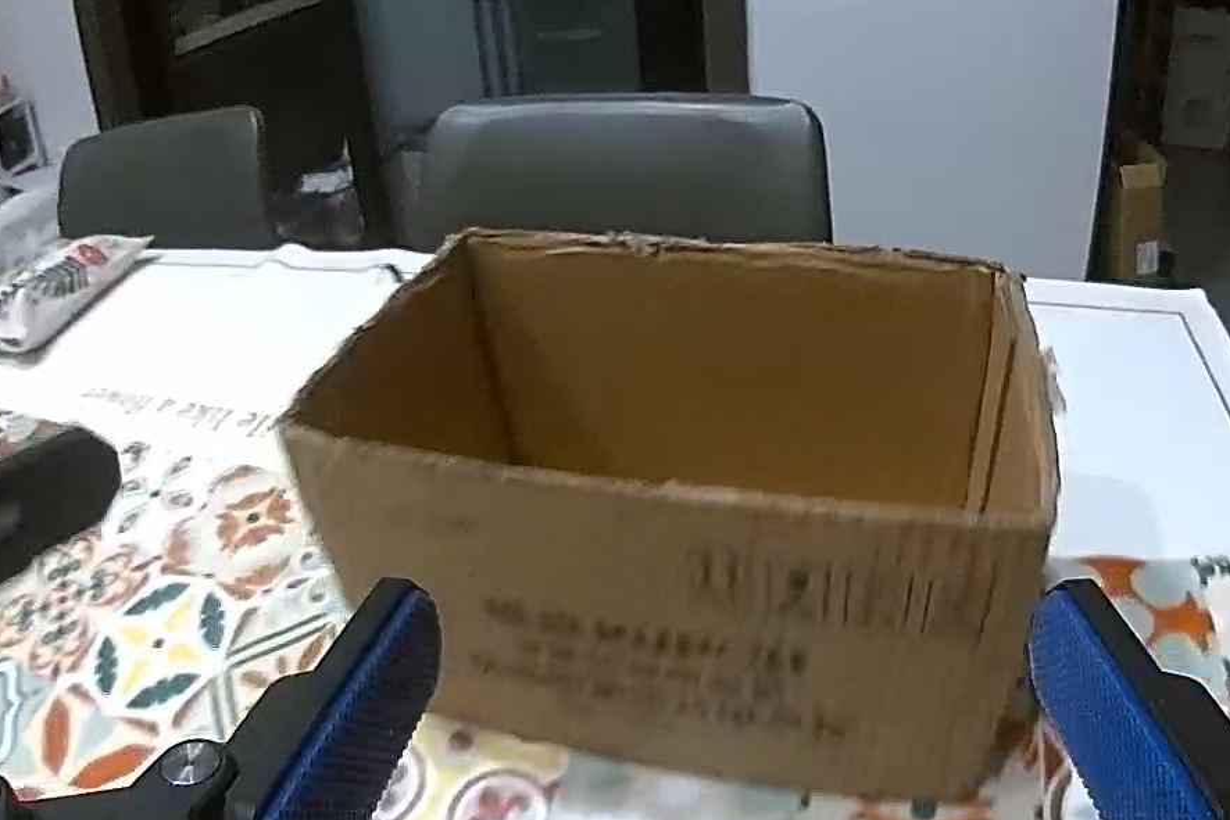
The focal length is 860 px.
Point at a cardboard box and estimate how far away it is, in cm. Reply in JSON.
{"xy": [726, 514], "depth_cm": 20.8}
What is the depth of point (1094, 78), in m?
1.235
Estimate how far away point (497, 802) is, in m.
0.282
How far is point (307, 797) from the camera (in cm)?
7.3
